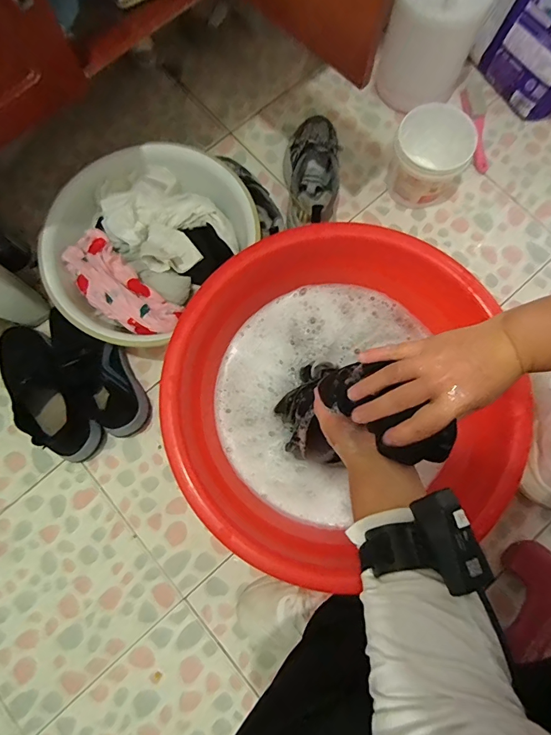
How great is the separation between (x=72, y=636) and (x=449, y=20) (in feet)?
3.592

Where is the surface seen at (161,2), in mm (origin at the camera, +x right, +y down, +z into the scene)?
(-138, -444, 498)

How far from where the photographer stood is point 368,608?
32.6cm

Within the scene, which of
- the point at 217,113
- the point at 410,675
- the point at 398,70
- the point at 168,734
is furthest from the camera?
the point at 217,113

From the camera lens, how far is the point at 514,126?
0.773 metres

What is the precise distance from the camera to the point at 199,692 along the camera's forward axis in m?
0.604

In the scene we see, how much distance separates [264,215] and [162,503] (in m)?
0.521

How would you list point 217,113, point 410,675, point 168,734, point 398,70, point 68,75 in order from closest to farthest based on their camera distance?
point 410,675 < point 68,75 < point 168,734 < point 398,70 < point 217,113

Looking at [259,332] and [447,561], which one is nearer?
[447,561]

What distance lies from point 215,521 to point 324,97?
0.796 m

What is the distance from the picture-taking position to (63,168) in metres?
0.762

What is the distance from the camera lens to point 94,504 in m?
0.664

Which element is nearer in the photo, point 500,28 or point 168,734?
point 168,734

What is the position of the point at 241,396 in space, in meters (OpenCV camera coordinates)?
(-0.051, 0.044, 0.627)

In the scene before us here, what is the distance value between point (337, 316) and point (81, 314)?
387mm

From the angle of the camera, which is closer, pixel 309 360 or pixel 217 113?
pixel 309 360

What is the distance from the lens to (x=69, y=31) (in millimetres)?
465

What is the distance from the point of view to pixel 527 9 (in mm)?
668

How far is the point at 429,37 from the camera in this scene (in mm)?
643

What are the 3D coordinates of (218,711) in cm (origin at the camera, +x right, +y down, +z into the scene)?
(-8.3, 50.3, 59.7)

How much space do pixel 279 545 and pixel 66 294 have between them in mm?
472

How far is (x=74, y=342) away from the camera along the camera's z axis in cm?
67.9

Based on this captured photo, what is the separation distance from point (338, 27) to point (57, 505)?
75.4 centimetres
